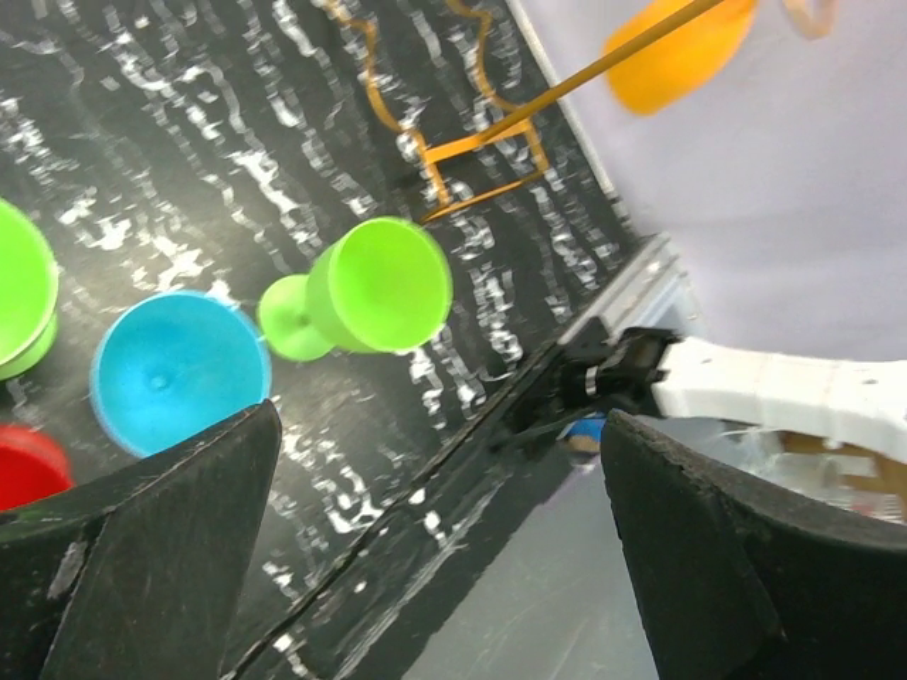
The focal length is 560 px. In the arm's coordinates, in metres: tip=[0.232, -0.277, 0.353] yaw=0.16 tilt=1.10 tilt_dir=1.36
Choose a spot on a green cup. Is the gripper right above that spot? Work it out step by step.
Green cup: pixel (376, 293)
Where the gripper would land: (185, 407)
Offset right in the image ≈ 0.105 m
Offset up in the image ≈ 0.083 m
Image right, in the arm's axes = (cos(yaw), sin(yaw)) = (cos(0.16), sin(0.16)) = (0.987, 0.159)
Image up, in the arm's axes = (-sin(yaw), cos(yaw)) = (-0.159, 0.987)
Move = offset right * image right + offset up * image up = 0.105 * (0.987, 0.159) + 0.083 * (-0.159, 0.987) = (0.090, 0.099) m
Goal = tip + move = (0.232, -0.277) + (0.090, 0.099) = (0.322, -0.178) m
Length of the move = sqrt(0.090^2 + 0.099^2) = 0.134 m
Lined up (within 0.02 m)? 0.134 >= 0.02, so no
